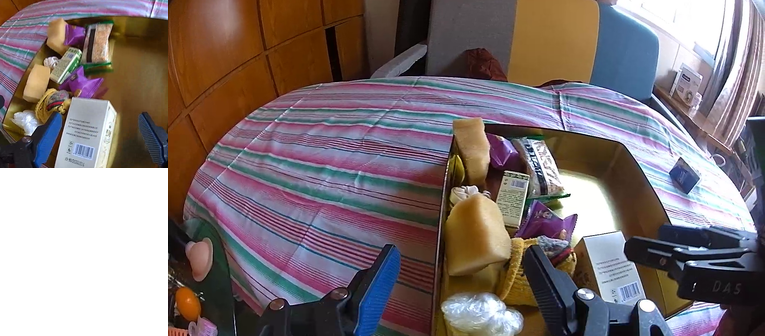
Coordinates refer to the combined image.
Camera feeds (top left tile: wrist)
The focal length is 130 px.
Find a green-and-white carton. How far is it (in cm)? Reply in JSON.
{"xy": [67, 65], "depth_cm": 22.3}
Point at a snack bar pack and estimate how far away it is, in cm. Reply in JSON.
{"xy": [99, 44], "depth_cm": 23.2}
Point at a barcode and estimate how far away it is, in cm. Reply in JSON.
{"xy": [83, 151], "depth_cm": 12.5}
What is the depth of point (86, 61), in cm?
22.9
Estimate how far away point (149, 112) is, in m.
0.18
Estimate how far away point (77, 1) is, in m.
0.44
